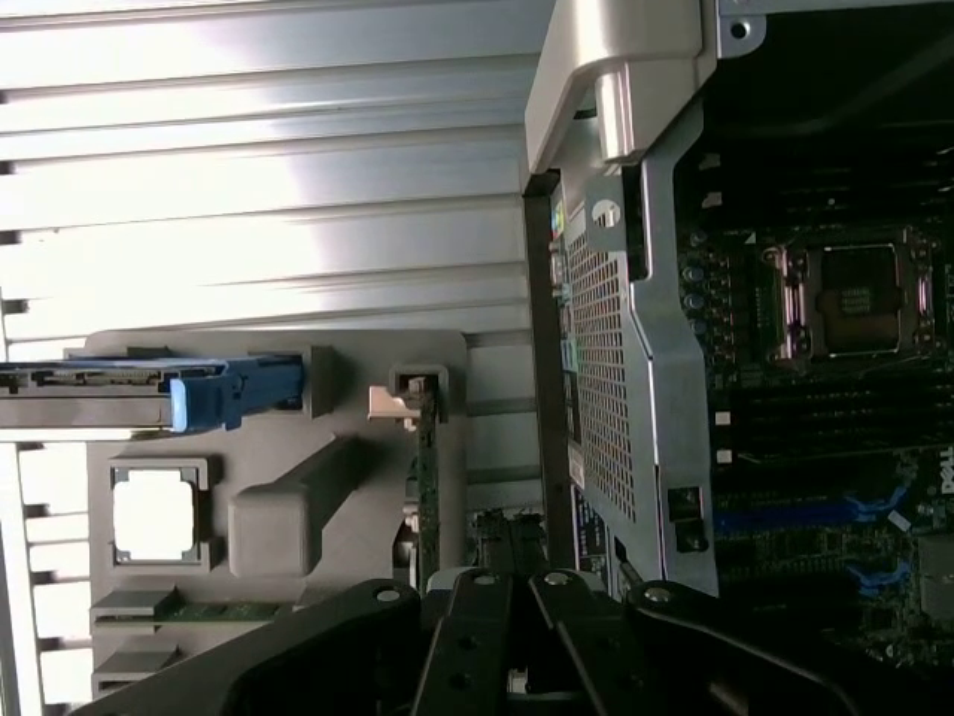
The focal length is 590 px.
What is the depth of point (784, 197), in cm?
31.8
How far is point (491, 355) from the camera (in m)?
0.341
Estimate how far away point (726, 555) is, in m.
0.327
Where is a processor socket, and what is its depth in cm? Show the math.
Location: (856, 297)
Endpoints: (778, 301), (930, 288)
Apparent span = sqrt((930 - 778)^2 + (301 - 288)^2) = 153 px
Real span: about 8.5 cm
Distance = focal length * real span / apparent span = 590 * 8.5 / 153 = 32.8 cm
